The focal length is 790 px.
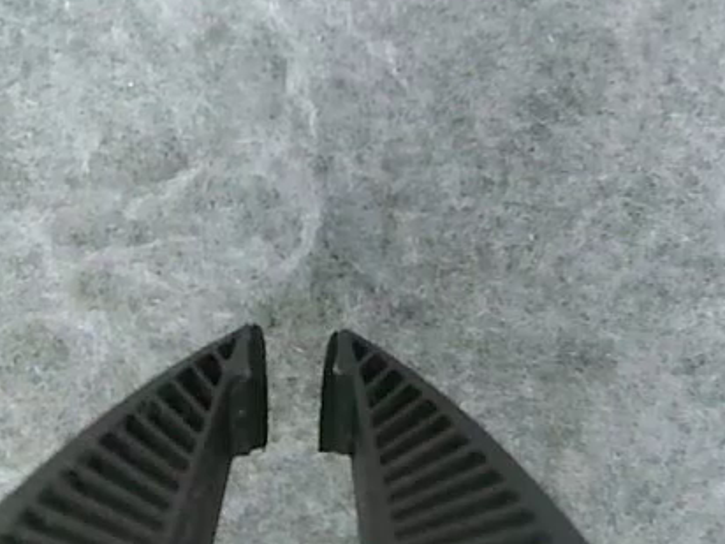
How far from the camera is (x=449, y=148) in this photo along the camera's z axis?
6.68 inches

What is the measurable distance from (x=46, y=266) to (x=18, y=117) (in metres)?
0.032

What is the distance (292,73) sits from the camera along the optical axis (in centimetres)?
16.6

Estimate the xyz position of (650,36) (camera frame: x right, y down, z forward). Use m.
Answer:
(0.063, -0.052, 0.176)

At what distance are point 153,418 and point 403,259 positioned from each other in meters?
0.071

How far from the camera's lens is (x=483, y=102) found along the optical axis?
0.560 ft

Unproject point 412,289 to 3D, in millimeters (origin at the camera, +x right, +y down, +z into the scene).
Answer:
(10, 4, 167)

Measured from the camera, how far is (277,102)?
6.53 inches

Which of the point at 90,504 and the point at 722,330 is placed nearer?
the point at 90,504

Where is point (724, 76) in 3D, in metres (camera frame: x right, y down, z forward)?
(0.079, -0.043, 0.177)

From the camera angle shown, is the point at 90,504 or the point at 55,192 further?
the point at 55,192

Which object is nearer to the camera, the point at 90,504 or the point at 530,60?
the point at 90,504

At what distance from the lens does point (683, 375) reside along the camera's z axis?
17.2 centimetres

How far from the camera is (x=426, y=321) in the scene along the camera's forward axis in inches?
6.58

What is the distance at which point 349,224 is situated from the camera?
0.166 meters

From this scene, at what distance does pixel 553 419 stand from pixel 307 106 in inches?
3.28

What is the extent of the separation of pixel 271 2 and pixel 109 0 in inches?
1.35

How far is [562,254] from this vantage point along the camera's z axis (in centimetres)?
17.1

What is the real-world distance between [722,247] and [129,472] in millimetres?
134

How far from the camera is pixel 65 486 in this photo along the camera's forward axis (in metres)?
0.094

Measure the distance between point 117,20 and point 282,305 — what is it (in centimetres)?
7.0
